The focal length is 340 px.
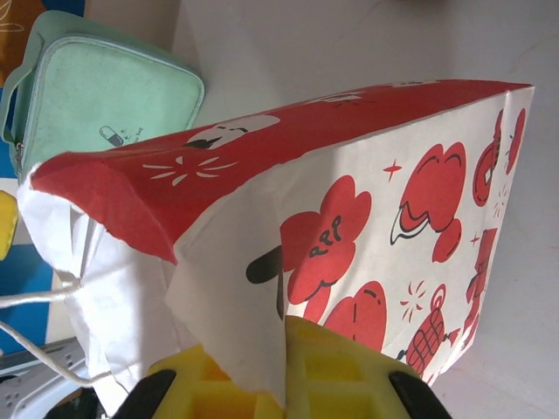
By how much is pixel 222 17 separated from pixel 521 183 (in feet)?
1.561

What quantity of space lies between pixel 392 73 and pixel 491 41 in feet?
0.292

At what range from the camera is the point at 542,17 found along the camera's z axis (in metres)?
0.273

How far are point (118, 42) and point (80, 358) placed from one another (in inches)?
16.22

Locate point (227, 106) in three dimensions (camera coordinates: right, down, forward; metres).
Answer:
(-0.077, -0.157, 0.525)

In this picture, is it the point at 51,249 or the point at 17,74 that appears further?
the point at 17,74

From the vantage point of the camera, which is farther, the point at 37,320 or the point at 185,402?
the point at 37,320

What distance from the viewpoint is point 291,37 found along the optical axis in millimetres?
444

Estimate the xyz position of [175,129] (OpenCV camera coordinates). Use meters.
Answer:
(-0.166, -0.130, 0.555)

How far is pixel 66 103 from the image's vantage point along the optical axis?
0.435 metres

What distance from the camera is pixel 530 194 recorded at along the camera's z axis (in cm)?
27.7

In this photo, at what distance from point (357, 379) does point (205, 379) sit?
0.029 meters

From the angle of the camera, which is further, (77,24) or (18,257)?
(18,257)

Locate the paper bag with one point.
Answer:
(376,218)

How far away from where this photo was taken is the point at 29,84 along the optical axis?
16.72 inches

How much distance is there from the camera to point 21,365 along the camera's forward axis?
1.567ft

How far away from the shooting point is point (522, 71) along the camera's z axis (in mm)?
281

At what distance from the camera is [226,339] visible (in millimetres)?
64
